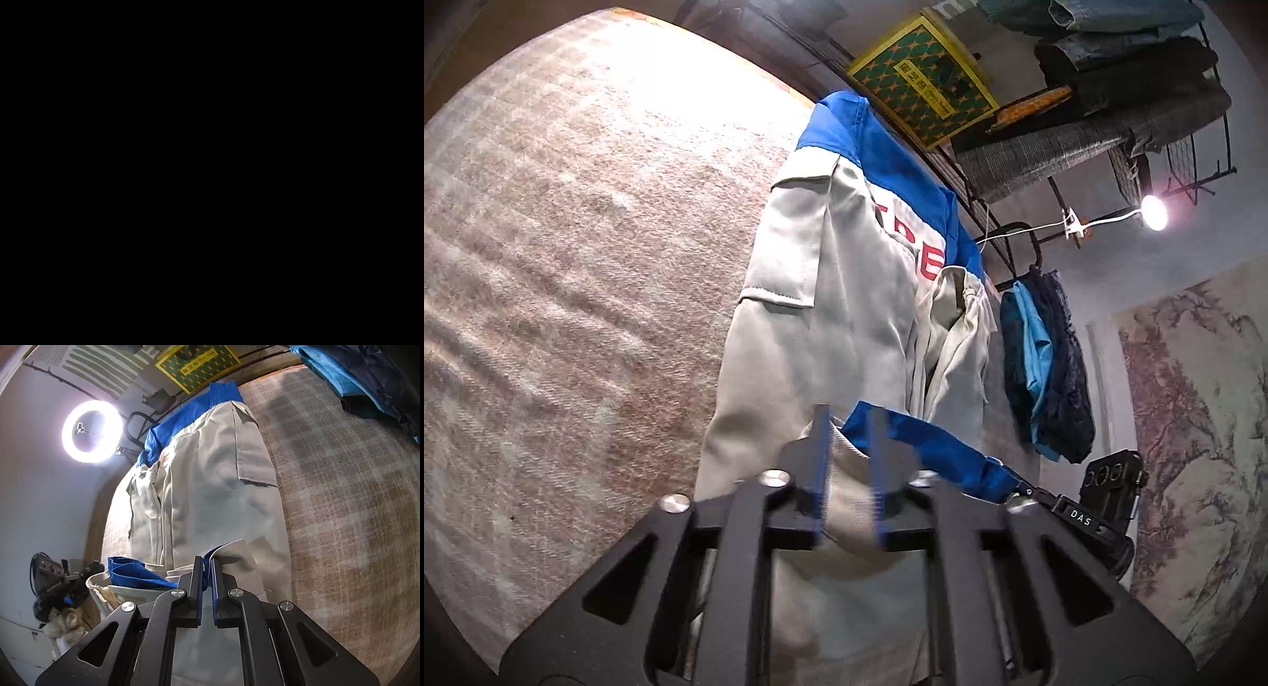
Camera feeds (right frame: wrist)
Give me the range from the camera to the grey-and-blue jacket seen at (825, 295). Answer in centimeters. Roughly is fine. 21
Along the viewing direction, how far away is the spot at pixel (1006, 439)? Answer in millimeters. 474
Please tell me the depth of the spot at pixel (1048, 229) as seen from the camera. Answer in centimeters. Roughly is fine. 115
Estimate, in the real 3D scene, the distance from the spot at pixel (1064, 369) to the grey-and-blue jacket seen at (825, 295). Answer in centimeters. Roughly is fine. 42
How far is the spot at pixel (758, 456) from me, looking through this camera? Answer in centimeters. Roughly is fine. 16
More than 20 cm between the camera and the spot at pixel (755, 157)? yes
